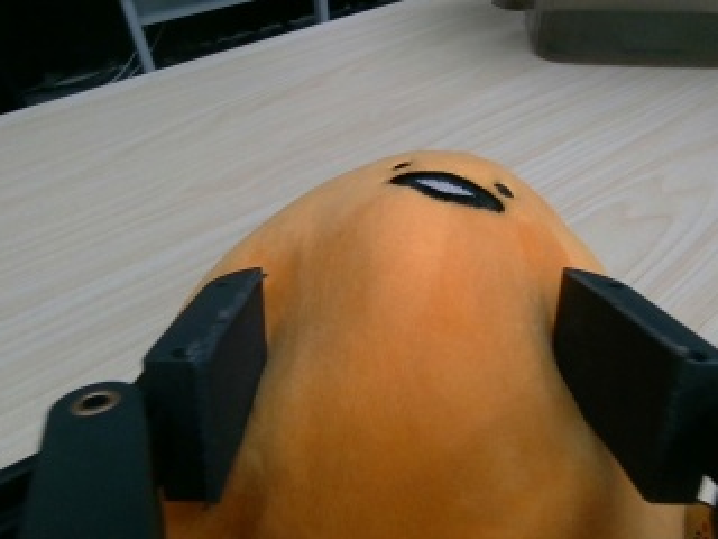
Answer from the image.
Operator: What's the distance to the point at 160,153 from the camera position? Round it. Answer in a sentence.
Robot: The distance between the camera and the point at 160,153 comes out to 13 inches.
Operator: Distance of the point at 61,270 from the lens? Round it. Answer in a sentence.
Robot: The depth of the point at 61,270 is 10 inches.
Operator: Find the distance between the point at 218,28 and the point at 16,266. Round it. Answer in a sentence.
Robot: A string stretched from the point at 218,28 to the point at 16,266 would measure 88 inches.
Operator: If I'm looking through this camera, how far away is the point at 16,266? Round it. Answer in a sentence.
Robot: From the lens, the point at 16,266 is about 10 inches away.
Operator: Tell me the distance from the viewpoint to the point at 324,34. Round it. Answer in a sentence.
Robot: In camera coordinates, the point at 324,34 has a depth of 18 inches.
